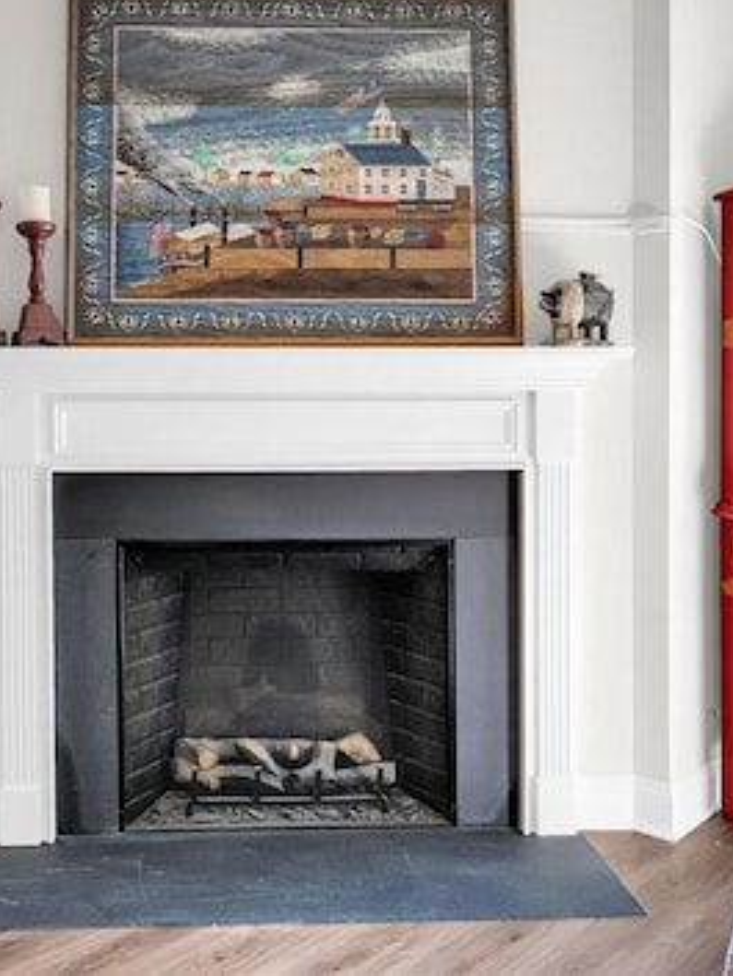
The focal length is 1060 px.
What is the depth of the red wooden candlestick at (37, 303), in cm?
266.2
